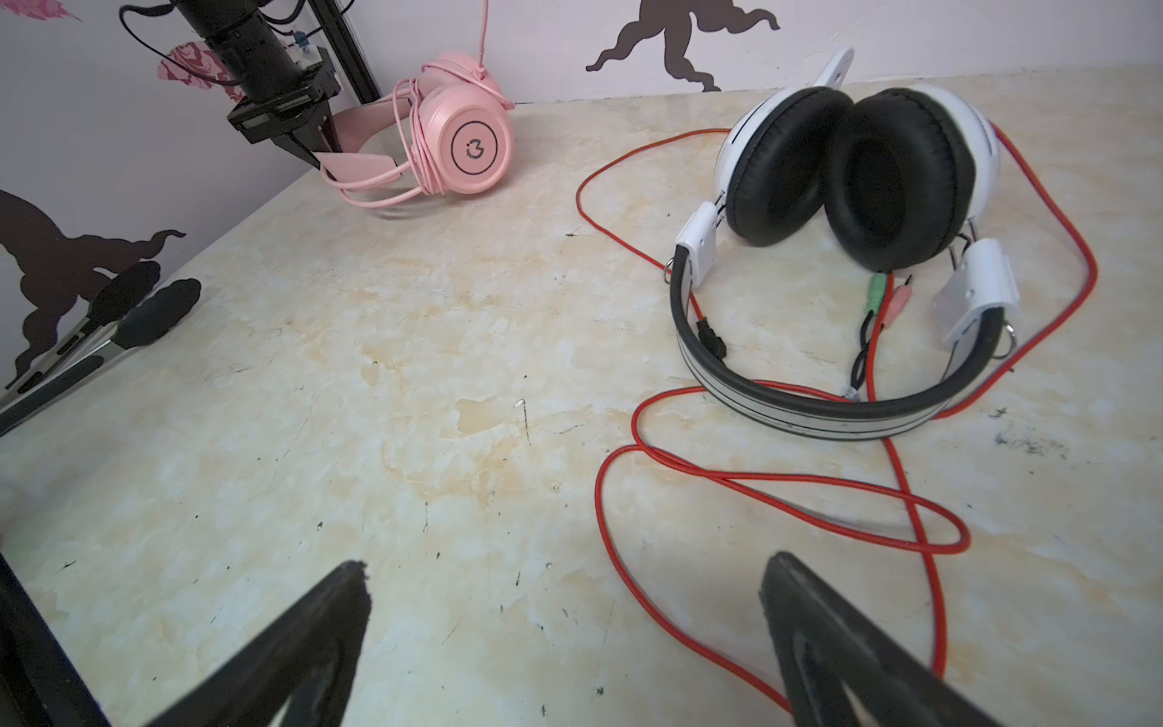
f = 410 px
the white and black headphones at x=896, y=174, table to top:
10.1 cm
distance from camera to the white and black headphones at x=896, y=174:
24.0 cm
